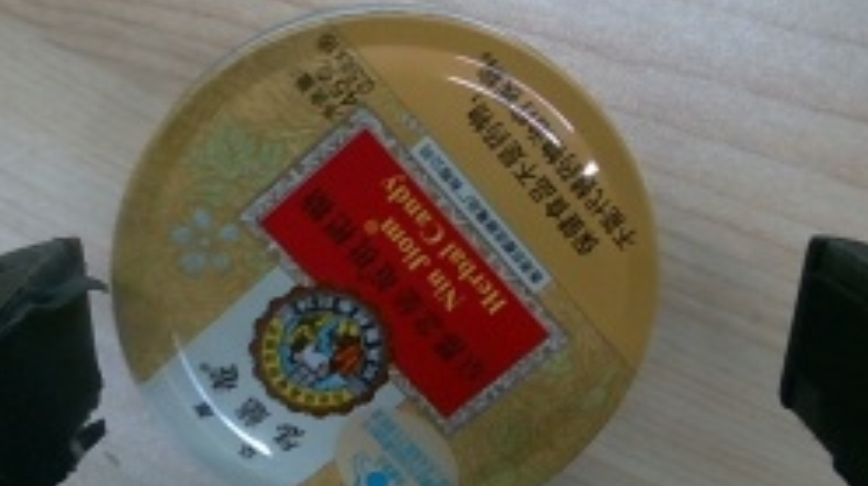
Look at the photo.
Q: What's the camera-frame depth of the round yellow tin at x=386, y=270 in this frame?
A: That's 96mm.
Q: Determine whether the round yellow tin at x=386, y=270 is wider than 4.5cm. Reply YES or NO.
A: YES
